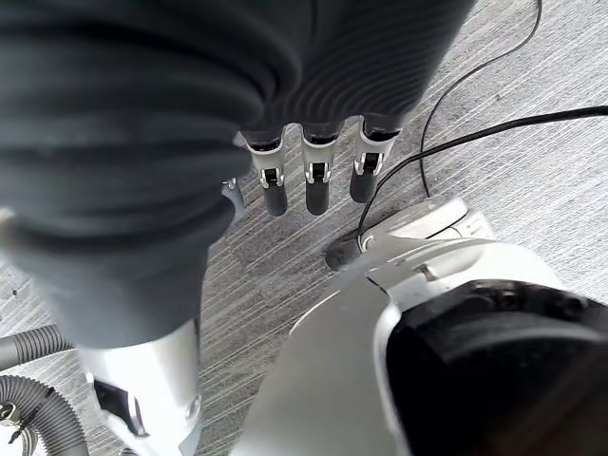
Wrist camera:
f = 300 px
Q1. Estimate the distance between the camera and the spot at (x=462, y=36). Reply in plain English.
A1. The depth of the spot at (x=462, y=36) is 51.4cm.

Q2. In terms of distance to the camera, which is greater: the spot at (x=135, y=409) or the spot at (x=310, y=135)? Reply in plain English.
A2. Out of the spot at (x=135, y=409) and the spot at (x=310, y=135), the one further from the camera is the spot at (x=310, y=135).

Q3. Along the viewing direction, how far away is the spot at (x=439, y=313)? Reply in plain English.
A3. From where the picture was taken, the spot at (x=439, y=313) is about 10.6cm away.

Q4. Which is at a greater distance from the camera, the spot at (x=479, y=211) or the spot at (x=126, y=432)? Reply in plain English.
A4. Looking at the spot at (x=479, y=211) and the spot at (x=126, y=432), the one further back is the spot at (x=479, y=211).

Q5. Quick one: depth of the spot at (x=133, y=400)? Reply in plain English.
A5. From the lens, the spot at (x=133, y=400) is about 7.1cm away.

